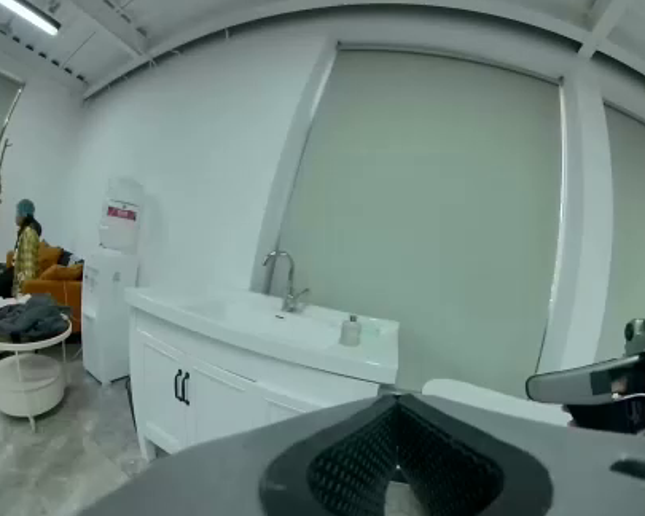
Seen from the camera, pixel 383,269 lies at a depth of 1.2 metres.
In camera coordinates, pixel 287,215 has a depth of 1.4 metres.
Between pixel 483,113 and pixel 300,72, the one that lies farther from the camera is pixel 300,72.
